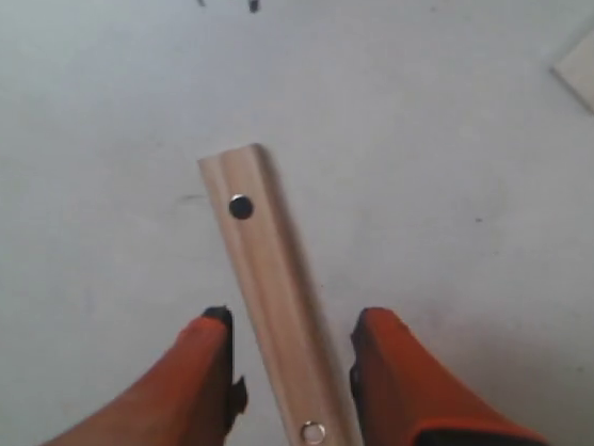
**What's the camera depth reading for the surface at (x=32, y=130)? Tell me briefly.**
174 mm, roughly.

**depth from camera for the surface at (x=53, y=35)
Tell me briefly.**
That's 166 mm.

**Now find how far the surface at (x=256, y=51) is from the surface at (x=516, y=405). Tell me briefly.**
Approximately 134 mm.

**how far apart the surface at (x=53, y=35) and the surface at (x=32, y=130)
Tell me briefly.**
roughly 31 mm

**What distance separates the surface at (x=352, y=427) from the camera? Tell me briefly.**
Estimated at 173 mm.

